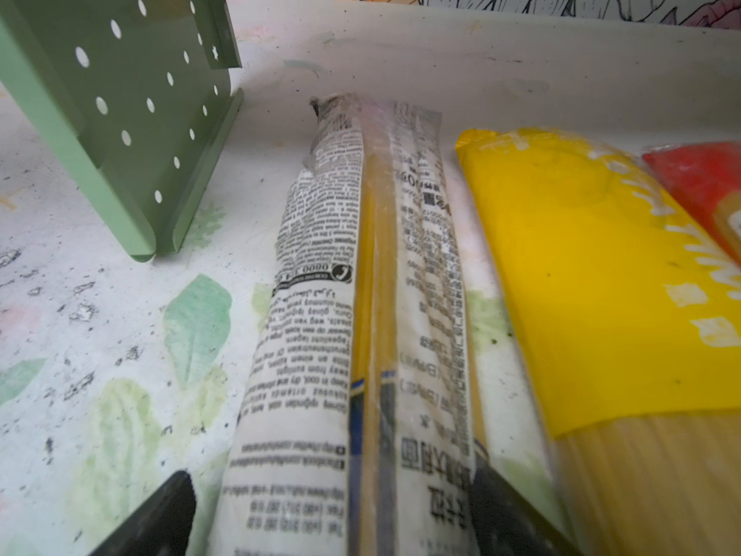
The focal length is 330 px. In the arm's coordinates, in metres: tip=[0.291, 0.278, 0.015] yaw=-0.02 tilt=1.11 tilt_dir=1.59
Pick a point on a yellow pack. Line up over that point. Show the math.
Yellow pack: at (650, 330)
Spot straight below the gripper: (328, 489)
Error right in the image ~ 0.094 m
Error up in the image ~ 0.034 m
Image right, in the arm's axes = (cos(yaw), sin(yaw)) = (cos(-0.02), sin(-0.02)) = (1.000, -0.020)
Image up, in the arm's axes = (-sin(yaw), cos(yaw)) = (0.020, 1.000)
Move = error right * image right + error up * image up = 0.094 * (1.000, -0.020) + 0.034 * (0.020, 1.000) = (0.095, 0.032) m
New position = tip + move = (0.291, 0.278) + (0.095, 0.032) = (0.386, 0.310) m
Length of the move = sqrt(0.095**2 + 0.032**2) = 0.100 m
Lined up to begin with (within 0.02 m)? 0.100 >= 0.02, so no
